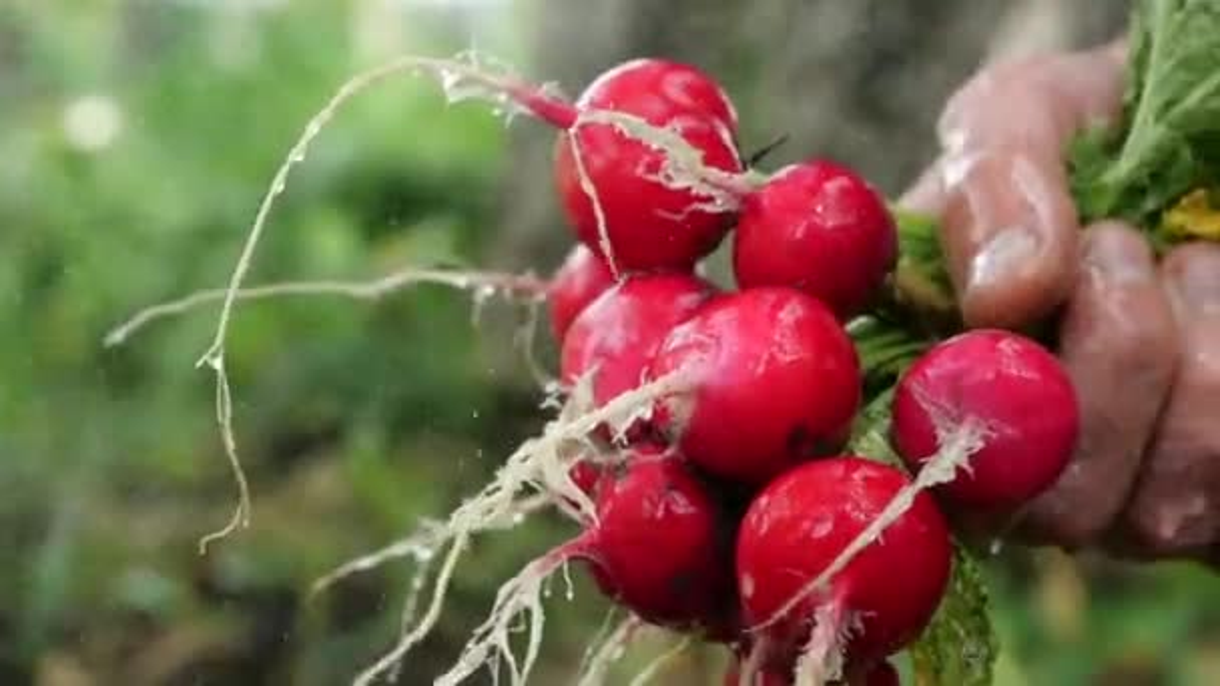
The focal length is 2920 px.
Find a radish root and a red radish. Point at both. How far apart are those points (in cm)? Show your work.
Radish root: at (350, 89), depth ≈ 42.4 cm
Red radish: at (861, 584), depth ≈ 39.0 cm
Gap in the image plane ≈ 9.9 cm
Depth gap = 42.4 - 39.0 = 3.4 cm
Total distance = sqrt(gap in the image plane^2 + depth gap^2) = sqrt(9.9^2 + 3.4^2) = 10.5 cm
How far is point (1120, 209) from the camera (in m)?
0.470
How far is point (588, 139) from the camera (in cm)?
42.6
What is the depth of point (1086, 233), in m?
0.458
